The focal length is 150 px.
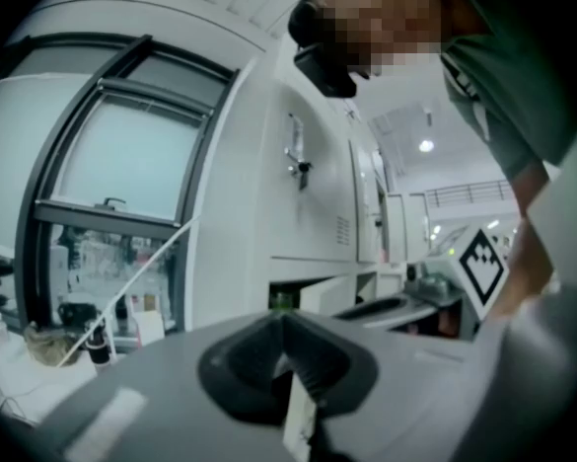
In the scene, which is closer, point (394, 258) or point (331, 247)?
point (331, 247)

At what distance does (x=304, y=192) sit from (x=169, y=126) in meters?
1.038

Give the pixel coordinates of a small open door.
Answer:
(331, 292)

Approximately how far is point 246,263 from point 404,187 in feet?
24.638

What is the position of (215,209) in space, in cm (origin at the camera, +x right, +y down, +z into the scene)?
(-10.3, -3.1, 19.6)

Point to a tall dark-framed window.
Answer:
[111,181]

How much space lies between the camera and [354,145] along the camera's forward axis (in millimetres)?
479

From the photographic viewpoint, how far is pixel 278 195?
8.15 inches

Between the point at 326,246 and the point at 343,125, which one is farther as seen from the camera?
the point at 343,125

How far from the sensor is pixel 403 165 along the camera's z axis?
16.956 ft

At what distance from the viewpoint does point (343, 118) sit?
18.53 inches

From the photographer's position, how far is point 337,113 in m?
0.441

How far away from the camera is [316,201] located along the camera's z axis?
0.270 metres

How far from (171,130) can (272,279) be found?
108.2 centimetres

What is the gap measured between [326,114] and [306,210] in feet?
1.130

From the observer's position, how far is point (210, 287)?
0.176 meters

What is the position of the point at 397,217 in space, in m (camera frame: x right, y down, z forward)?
(0.640, -0.082, 0.765)

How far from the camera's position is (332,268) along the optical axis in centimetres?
29.1

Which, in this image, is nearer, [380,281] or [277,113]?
[277,113]
